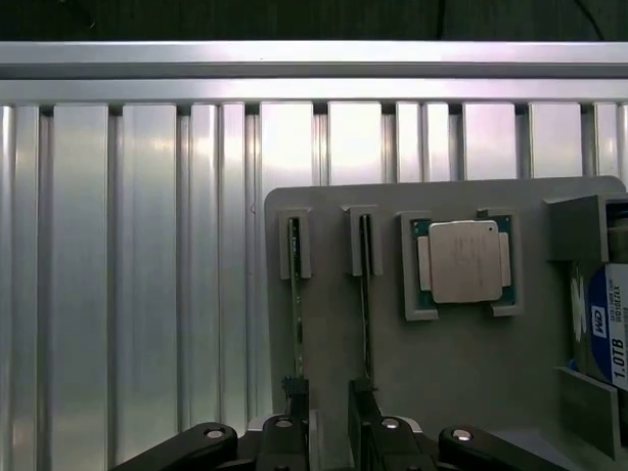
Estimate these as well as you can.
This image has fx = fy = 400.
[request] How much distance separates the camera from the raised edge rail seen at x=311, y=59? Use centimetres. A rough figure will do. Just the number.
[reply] 24
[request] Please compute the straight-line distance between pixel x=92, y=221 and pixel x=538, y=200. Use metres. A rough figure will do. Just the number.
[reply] 0.26
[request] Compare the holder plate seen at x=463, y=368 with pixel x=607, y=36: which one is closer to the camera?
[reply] holder plate seen at x=463, y=368
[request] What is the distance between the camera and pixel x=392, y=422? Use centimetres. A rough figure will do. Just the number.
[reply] 11
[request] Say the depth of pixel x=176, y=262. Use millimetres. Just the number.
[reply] 229
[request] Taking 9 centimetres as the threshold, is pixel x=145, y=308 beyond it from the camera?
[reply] yes
